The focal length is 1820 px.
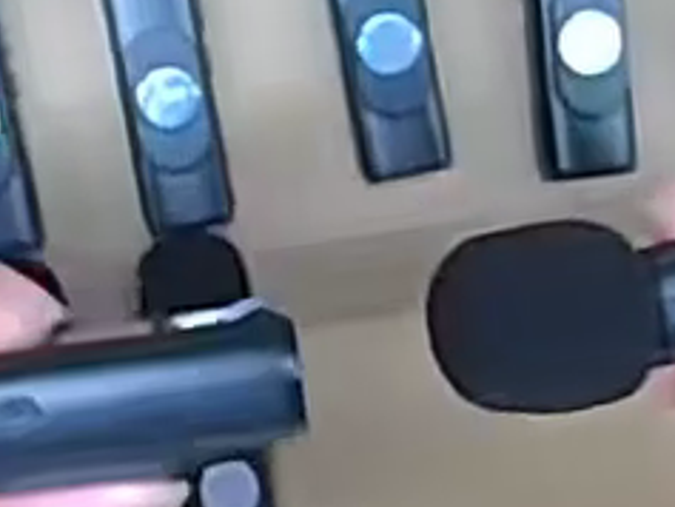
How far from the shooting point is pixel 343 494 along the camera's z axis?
1.093 feet

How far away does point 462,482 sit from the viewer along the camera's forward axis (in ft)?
1.090

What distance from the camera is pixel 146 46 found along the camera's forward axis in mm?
302

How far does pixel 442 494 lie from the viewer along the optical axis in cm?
33.3

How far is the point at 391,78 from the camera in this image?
304 millimetres

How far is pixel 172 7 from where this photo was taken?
30.4cm

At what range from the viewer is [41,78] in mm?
309

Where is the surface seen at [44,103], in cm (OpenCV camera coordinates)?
(-5.0, -2.6, 30.9)

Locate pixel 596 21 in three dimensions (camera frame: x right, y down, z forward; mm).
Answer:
(42, -38, 305)

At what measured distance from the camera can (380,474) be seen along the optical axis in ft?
1.093

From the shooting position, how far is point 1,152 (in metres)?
0.299

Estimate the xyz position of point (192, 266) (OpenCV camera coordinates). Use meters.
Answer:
(-0.024, 0.002, 0.304)
